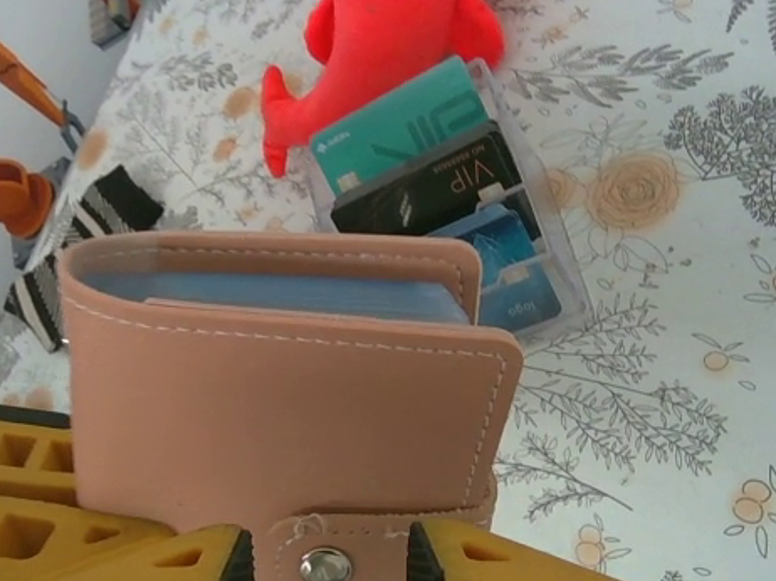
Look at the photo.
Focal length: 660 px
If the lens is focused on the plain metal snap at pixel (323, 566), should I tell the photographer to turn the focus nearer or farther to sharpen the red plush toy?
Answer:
Farther.
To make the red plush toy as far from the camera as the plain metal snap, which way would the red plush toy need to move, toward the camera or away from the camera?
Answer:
Toward the camera.
